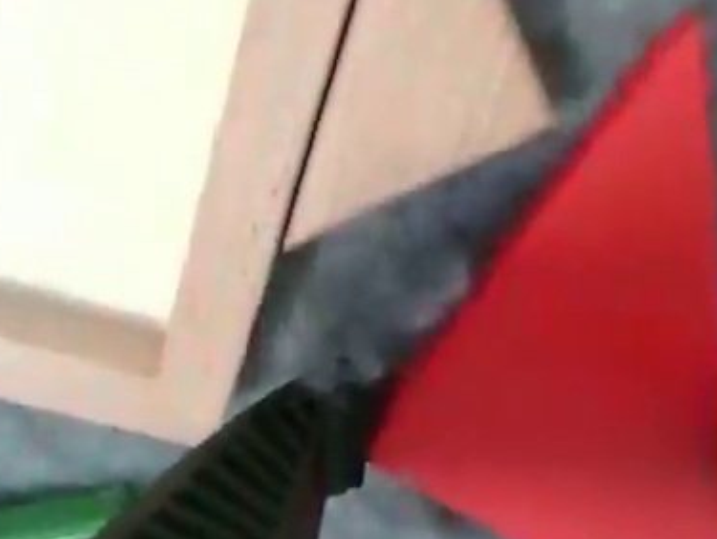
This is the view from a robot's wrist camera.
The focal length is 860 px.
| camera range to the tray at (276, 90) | 0.09 m |
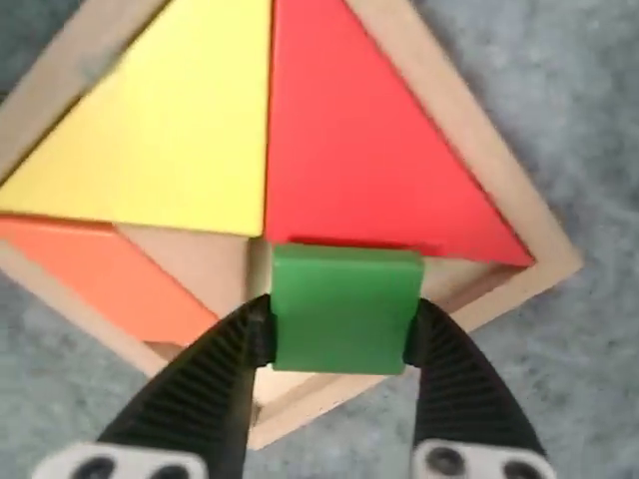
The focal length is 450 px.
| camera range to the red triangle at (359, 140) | 0.10 m |
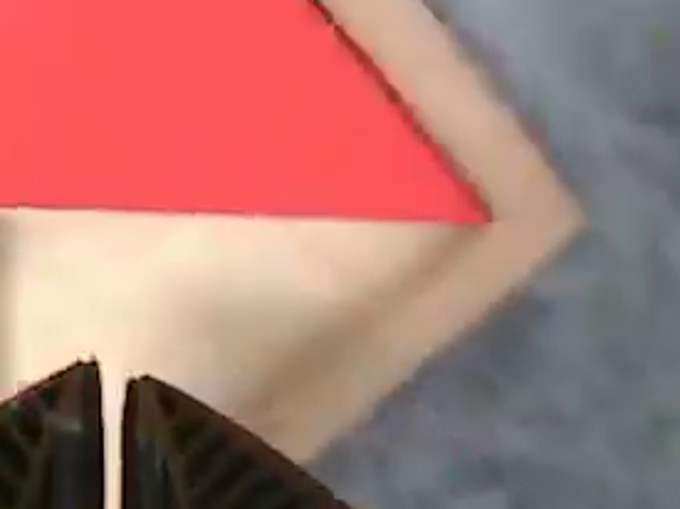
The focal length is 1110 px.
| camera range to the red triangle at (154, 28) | 0.13 m |
